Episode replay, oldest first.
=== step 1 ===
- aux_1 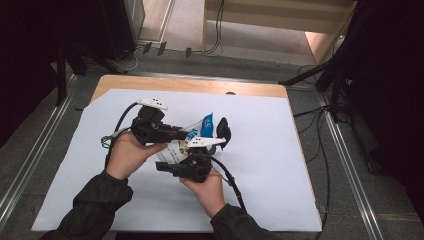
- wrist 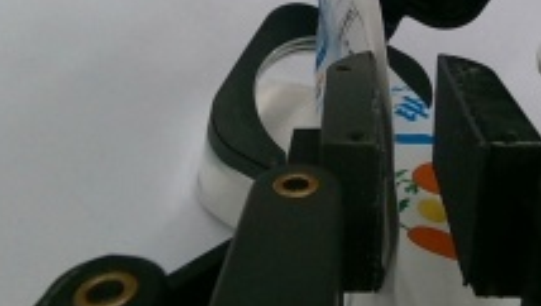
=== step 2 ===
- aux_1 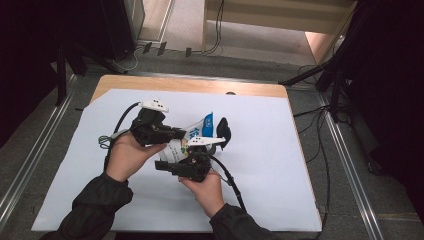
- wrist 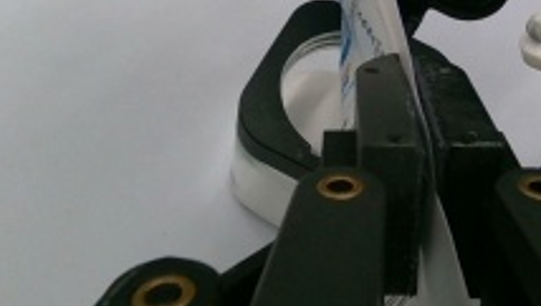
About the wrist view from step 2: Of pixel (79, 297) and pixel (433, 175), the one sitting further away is pixel (79, 297).
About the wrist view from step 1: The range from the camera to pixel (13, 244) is 0.24 meters.
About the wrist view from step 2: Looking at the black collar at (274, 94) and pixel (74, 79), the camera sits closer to the black collar at (274, 94).
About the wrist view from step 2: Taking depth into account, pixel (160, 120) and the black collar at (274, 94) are 0.10 meters apart.
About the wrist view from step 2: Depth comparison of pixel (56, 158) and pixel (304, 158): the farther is pixel (56, 158).
